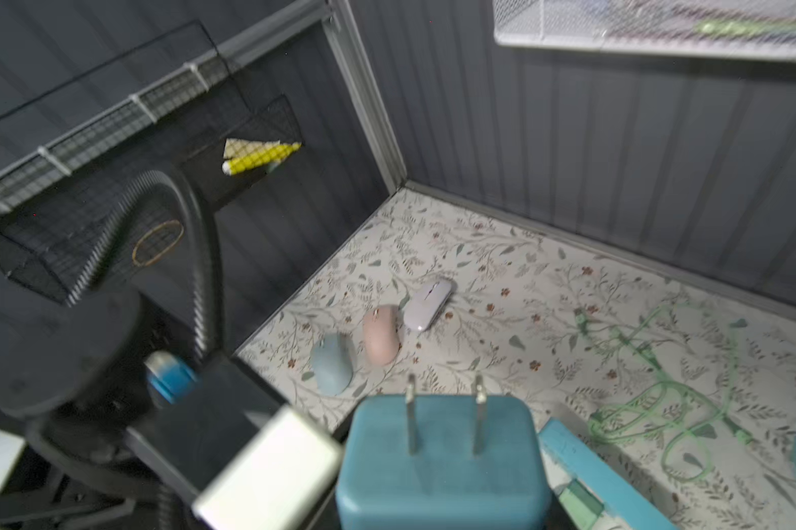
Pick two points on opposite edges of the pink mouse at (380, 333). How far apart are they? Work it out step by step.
Physical span ≈ 9.9 cm
Opposite edges: (378, 306), (384, 364)
Span in the image = √((384 - 378)² + (364 - 306)²) = 58 px
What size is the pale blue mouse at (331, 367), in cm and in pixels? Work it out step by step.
Physical span ≈ 10.0 cm
Opposite edges: (324, 335), (338, 394)
Span in the image = √((338 - 324)² + (394 - 335)²) = 61 px
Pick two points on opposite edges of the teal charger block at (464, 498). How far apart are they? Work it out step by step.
Physical span ≈ 4.3 cm
Opposite edges: (336, 497), (550, 499)
Span in the image = √((550 - 336)² + (499 - 497)²) = 214 px
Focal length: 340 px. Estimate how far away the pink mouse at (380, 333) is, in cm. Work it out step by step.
Depth = focal length · physical span / span in the image = 340 · 9.9 / 58 = 58.0 cm
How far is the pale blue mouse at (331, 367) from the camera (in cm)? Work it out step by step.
Depth = focal length · physical span / span in the image = 340 · 10.0 / 61 = 55.7 cm
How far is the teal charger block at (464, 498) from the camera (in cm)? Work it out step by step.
Depth = focal length · physical span / span in the image = 340 · 4.3 / 214 = 6.8 cm
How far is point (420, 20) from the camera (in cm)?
55.8
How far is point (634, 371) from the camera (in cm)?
48.7
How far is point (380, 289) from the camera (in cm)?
68.8
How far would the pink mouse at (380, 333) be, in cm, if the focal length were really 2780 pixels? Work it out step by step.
Depth = focal length · physical span / span in the image = 2780 · 9.9 / 58 = 474.5 cm
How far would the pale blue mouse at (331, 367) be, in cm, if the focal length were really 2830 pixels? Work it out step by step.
Depth = focal length · physical span / span in the image = 2830 · 10.0 / 61 = 463.9 cm
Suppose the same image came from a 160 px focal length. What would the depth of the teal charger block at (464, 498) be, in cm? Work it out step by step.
Depth = focal length · physical span / span in the image = 160 · 4.3 / 214 = 3.2 cm
